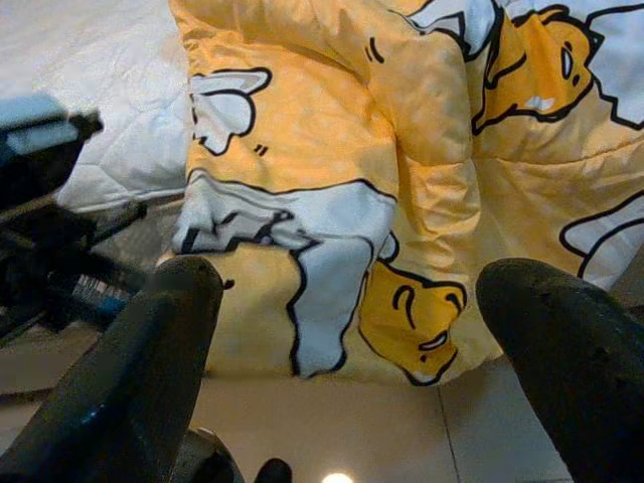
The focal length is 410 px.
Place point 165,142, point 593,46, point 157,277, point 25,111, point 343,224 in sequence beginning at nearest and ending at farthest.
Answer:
point 157,277 < point 25,111 < point 343,224 < point 593,46 < point 165,142

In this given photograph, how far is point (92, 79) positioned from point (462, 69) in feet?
1.676

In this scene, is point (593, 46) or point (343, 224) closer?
point (343, 224)

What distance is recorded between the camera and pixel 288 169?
1.078ft

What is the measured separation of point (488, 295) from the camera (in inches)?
3.87

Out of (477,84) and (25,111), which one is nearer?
(25,111)

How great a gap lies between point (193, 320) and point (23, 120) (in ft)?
0.538

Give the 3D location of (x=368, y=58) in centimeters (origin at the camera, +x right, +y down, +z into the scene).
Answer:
(4.1, -15.7, 35.2)

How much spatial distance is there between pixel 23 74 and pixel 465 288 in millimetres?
767

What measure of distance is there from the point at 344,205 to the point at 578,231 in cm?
24.9

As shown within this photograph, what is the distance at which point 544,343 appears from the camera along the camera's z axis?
78 millimetres

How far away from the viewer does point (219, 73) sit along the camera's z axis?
1.392 ft

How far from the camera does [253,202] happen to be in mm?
301

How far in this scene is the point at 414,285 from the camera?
1.105ft

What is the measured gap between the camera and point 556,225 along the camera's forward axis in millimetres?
396

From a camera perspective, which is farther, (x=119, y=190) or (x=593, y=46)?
(x=119, y=190)

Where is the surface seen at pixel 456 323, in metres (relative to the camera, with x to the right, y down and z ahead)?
(0.111, 0.068, 0.337)

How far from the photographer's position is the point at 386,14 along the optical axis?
354mm

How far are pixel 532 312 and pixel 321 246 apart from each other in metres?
0.197

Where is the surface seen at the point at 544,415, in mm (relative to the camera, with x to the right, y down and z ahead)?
(44, 34, 80)

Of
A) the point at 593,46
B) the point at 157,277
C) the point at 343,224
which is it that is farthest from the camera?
the point at 593,46

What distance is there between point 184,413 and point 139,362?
2.1 cm

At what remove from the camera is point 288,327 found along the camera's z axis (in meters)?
0.270
